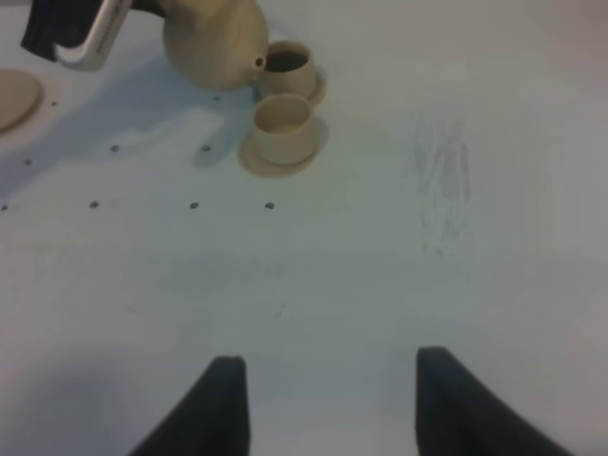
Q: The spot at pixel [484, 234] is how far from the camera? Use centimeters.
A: That's 42.3 centimeters.
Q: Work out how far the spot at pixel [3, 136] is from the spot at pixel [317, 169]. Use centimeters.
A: Approximately 31.7 centimeters.
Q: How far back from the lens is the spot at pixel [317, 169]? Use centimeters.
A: 49.0 centimeters, roughly.
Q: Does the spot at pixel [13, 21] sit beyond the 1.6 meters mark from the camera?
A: nope
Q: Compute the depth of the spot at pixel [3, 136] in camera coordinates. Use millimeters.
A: Maybe 570 millimeters.
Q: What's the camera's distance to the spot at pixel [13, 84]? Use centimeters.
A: Looks like 61.4 centimeters.
